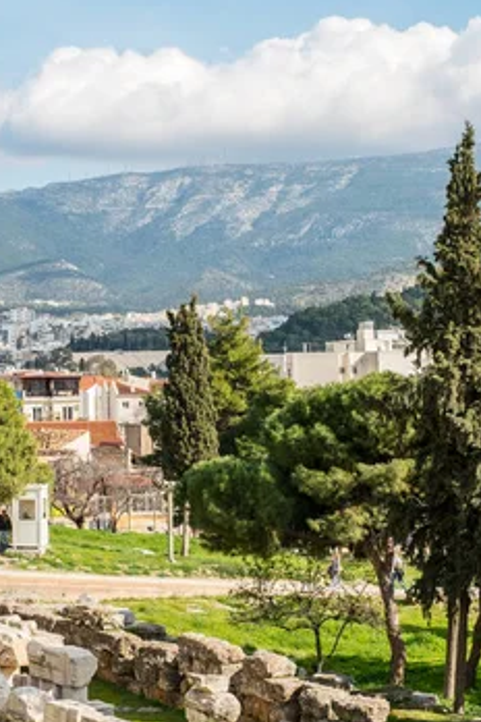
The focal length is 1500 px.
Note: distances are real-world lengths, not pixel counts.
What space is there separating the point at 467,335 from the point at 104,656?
955 centimetres

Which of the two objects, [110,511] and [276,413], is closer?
[276,413]

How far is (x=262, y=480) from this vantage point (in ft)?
112

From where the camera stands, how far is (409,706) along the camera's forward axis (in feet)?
86.8

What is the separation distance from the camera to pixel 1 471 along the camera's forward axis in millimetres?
49081

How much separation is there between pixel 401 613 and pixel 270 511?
1023 cm

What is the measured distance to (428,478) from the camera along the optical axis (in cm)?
3003

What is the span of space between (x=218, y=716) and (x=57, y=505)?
4927 centimetres

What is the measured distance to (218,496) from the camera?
114ft

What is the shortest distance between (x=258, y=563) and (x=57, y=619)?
9316 millimetres

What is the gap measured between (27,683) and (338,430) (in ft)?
41.8

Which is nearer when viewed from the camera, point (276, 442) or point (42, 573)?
point (276, 442)

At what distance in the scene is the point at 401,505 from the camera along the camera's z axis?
101ft

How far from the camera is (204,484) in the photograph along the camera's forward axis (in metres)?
35.4

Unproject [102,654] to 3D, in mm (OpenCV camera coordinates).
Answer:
(-2669, 5678, 28716)

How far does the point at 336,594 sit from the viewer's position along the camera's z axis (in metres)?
34.7

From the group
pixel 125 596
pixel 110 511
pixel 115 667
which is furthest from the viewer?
pixel 110 511

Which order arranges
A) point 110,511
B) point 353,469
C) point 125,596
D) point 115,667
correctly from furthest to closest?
point 110,511, point 125,596, point 353,469, point 115,667

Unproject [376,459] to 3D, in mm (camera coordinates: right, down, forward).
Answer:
(3114, 2259, 34222)

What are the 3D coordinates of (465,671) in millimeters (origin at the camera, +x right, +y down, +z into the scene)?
(4646, 6397, 30627)

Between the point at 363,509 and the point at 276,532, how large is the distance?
2.25 m

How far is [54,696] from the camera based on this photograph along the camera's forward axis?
897 inches
